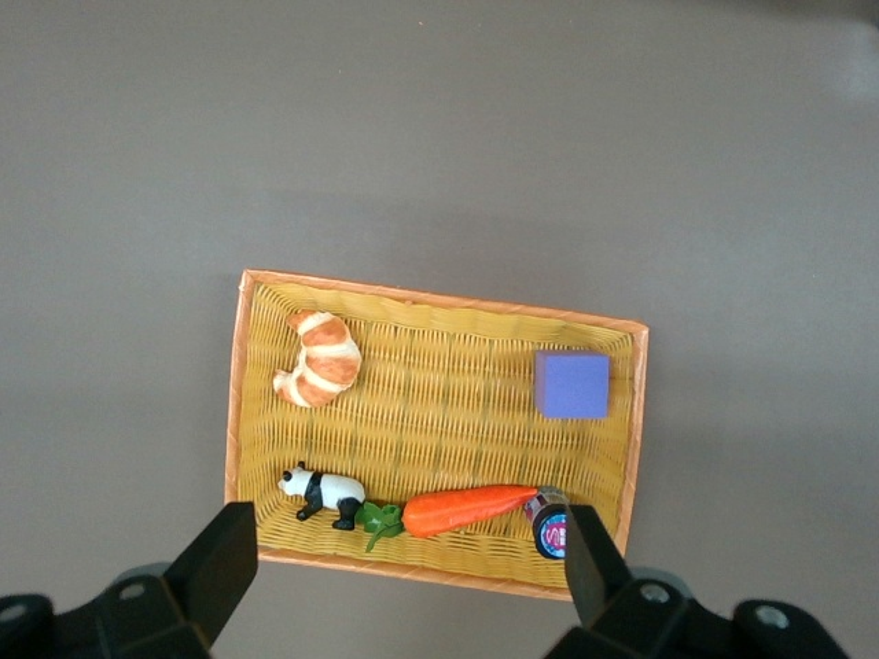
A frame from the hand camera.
[INFO] forward gripper travel left to the purple block at pixel <572, 378>: 13.5 in
[INFO] the small jar at pixel <547, 508> approach-axis distance ahead of gripper: 13.1 in
[INFO] the panda at pixel <324, 490> offset left or right of the fingertips: 4.4 in left
[INFO] the purple block at pixel <572, 378> left or right of hand: right
[INFO] wrist-cam fingertip alignment to the croissant at pixel <327, 364>: 4.1 in left; 0.1 in up
[INFO] the small jar at pixel <547, 508> offset from gripper (L/R): 4.3 in right
[INFO] distance, fingertips to the carrot at pixel <431, 514>: 15.7 in
